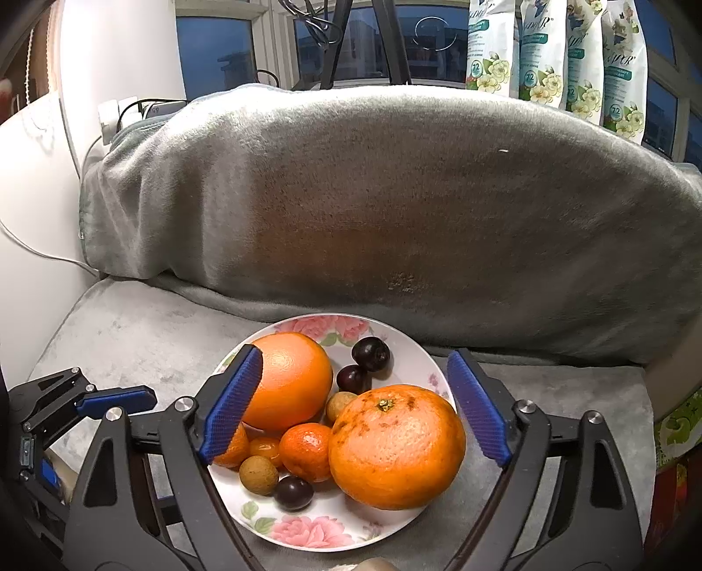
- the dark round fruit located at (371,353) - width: 0.027 metres
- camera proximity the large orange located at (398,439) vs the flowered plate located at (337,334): The large orange
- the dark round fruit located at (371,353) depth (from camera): 0.180 metres
